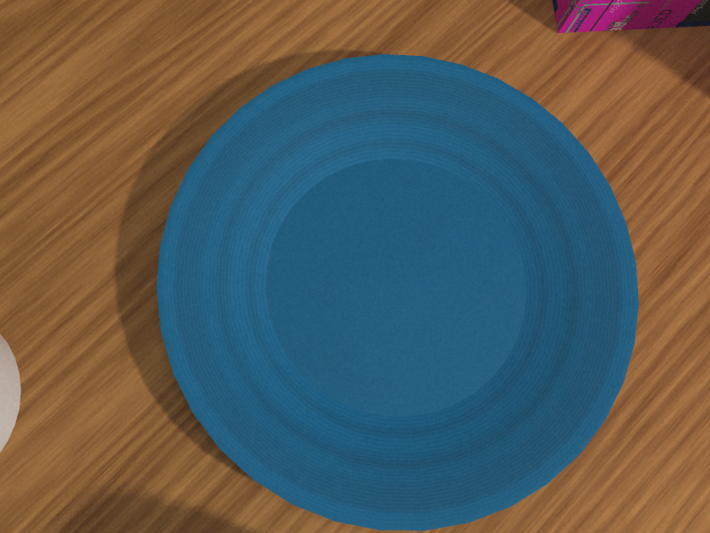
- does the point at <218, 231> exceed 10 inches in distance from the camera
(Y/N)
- Y
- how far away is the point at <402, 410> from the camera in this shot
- 12.6 inches
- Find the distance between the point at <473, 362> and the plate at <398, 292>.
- 1.9 inches
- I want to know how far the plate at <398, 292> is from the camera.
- 13.0 inches
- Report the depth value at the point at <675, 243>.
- 13.8 inches
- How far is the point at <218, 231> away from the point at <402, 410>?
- 4.7 inches
